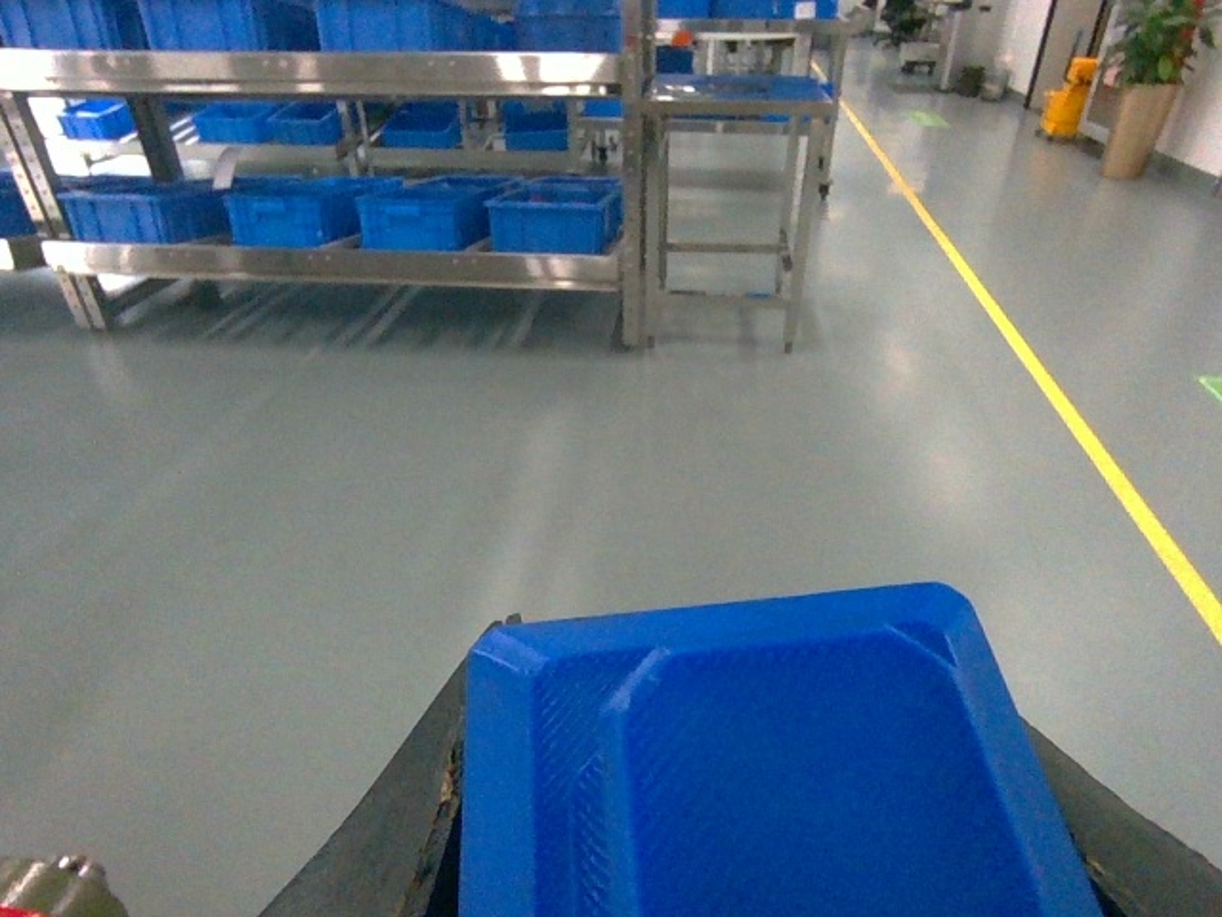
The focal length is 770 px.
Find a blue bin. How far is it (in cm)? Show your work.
Location: (821, 755)
Edge pixels: (464, 750), (1032, 750)
Size in the image = 1032 − 464 = 568 px
Actual size ≈ 4.9 cm
Distance = focal length × actual size ÷ size in the image = 770 × 4.9 ÷ 568 = 6.6 cm
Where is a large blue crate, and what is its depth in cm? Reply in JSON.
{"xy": [104, 37], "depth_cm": 211.5}
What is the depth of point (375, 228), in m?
2.38
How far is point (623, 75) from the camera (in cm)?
210.9
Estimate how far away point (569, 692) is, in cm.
6.5
